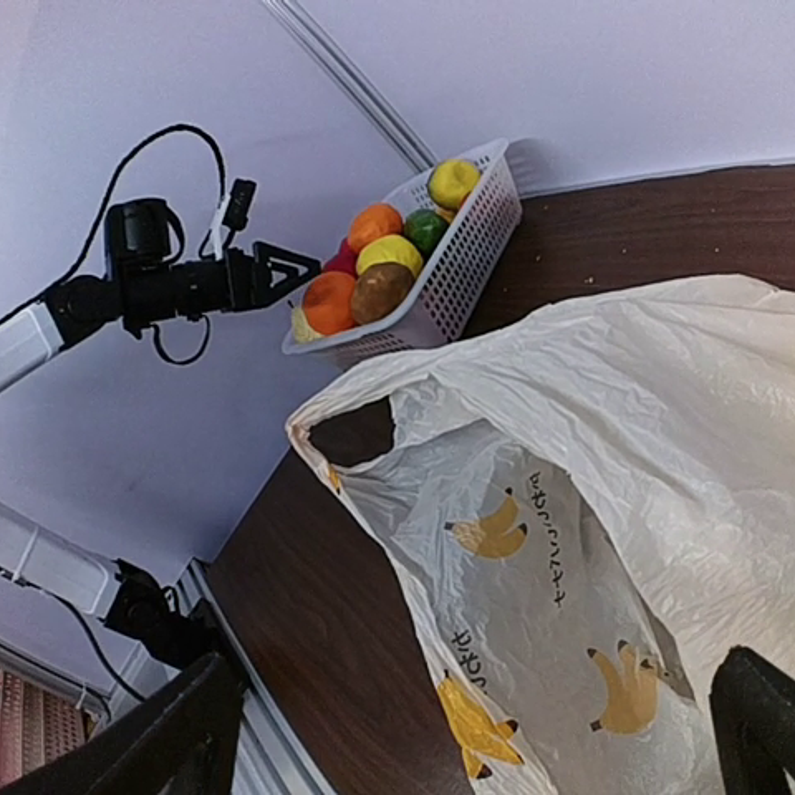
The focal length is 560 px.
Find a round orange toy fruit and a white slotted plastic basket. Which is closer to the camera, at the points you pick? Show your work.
Round orange toy fruit: pixel (378, 222), depth ≈ 66.0 cm
White slotted plastic basket: pixel (433, 315), depth ≈ 59.3 cm
Compare the depths: 59.3 < 66.0
Answer: white slotted plastic basket
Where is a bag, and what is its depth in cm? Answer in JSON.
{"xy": [631, 484], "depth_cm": 16.6}
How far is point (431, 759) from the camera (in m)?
0.336
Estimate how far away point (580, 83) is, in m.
0.591
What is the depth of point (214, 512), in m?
0.755
